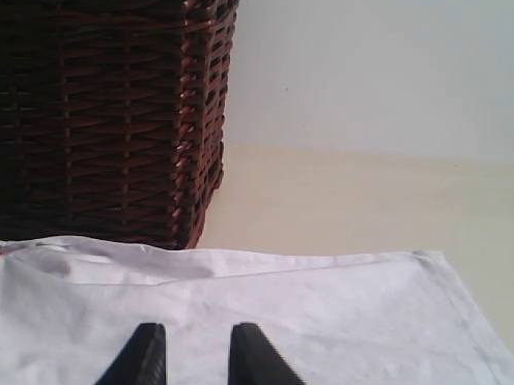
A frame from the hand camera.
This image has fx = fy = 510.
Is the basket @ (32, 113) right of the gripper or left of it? Left
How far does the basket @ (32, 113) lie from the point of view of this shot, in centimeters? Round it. 36 centimeters
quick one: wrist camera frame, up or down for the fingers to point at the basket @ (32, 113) Up
